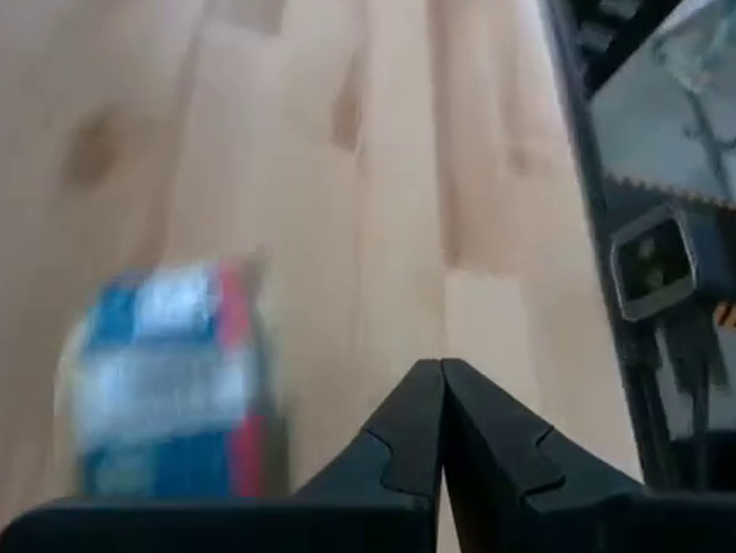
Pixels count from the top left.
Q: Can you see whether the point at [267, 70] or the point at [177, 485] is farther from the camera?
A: I'd go with the point at [267, 70].
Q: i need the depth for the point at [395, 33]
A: 33.1 cm, roughly.
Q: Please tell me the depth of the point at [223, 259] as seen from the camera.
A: 22.4 cm or so.
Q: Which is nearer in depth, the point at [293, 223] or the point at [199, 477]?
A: the point at [199, 477]
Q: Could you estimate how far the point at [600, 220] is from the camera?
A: 31.1 cm or so.
